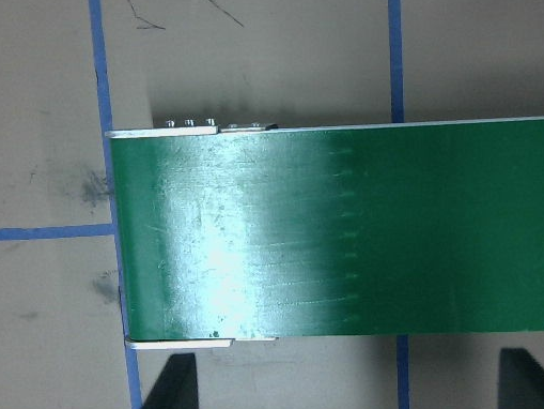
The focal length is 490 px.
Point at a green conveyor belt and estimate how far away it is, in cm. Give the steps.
Location: (502, 225)
Endpoints: (377, 127), (383, 333)
Size in pixels = sqrt((383 - 377)^2 + (333 - 127)^2) = 206 px
True size ≈ 14.7 cm
Distance = focal length * true size / size in pixels = 490 * 14.7 / 206 = 35.0 cm
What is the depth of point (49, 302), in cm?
44.3
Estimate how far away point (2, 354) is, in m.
0.452
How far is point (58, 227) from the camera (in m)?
0.433
